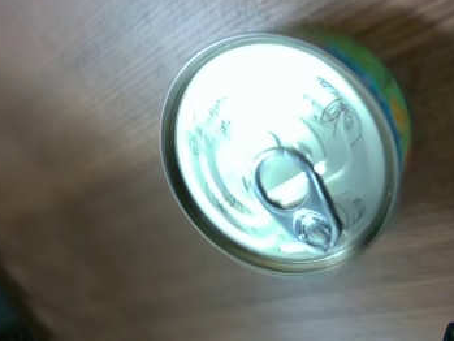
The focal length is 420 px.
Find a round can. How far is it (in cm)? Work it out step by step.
Location: (285, 133)
Edge pixels: (281, 35), (291, 272)
Apparent size = √((291 - 281)² + (272 - 35)²) = 237 px
Physical size ≈ 7.4 cm
Distance = focal length × physical size / apparent size = 420 × 7.4 / 237 = 13.1 cm
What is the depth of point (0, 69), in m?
0.220
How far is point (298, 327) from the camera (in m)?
0.193
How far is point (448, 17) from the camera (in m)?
0.118
